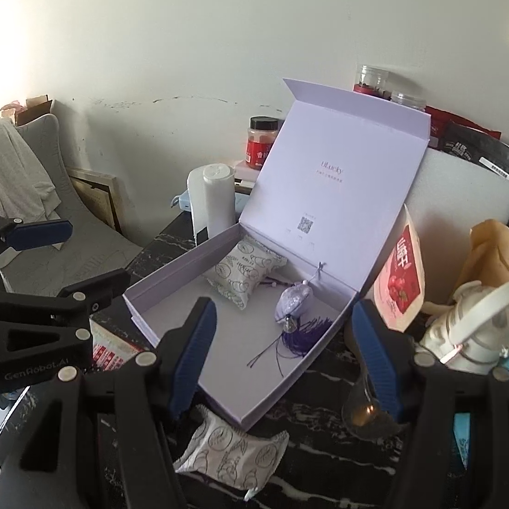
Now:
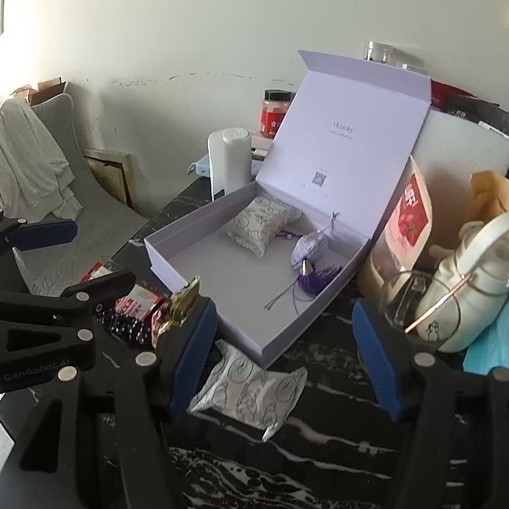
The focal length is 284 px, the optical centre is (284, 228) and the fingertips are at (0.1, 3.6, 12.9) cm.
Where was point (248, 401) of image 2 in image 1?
[228, 468]
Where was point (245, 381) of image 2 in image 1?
[225, 449]
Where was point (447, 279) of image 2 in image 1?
[438, 345]
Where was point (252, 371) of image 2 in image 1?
[232, 440]
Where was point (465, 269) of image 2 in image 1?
[457, 339]
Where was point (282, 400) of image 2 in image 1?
[262, 466]
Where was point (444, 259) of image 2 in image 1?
[435, 322]
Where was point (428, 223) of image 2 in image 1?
[420, 293]
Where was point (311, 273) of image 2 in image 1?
[295, 330]
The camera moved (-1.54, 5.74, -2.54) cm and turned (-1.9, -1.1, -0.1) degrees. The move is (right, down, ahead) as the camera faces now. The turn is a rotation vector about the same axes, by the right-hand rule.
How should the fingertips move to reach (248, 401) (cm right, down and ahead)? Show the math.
Same point in image 1: (228, 468)
Lens distortion: too large to triangulate
Depth by eye ≈ 21.7 cm
Right of the camera ≈ -3.2 cm
Down from the camera ≈ 15.4 cm
Offset = (right, down, depth) − fingertips = (-3.2, 15.4, 21.7) − (0.1, 3.6, 12.9) = (-3.3, 11.8, 8.8) cm
Between the fingers? no
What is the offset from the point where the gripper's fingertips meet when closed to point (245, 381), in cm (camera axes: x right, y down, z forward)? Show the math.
Same point in image 1: (225, 449)
Lens distortion: too large to triangulate
Depth by eye ≈ 23.0 cm
Right of the camera ≈ -3.6 cm
Down from the camera ≈ 14.0 cm
Offset = (right, down, depth) − fingertips = (-3.6, 14.0, 23.0) − (0.1, 3.6, 12.9) = (-3.7, 10.4, 10.1) cm
Between the fingers? no
